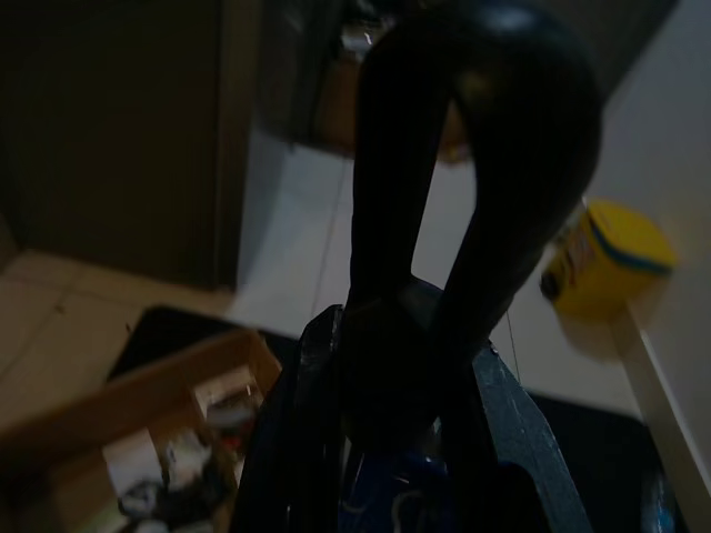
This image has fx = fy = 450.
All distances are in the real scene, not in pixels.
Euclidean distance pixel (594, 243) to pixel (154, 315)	111.7 cm.
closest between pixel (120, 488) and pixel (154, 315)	Pixel (120, 488).
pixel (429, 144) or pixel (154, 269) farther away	Pixel (154, 269).
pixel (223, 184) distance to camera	79.0 cm.
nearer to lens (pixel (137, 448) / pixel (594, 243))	Pixel (137, 448).
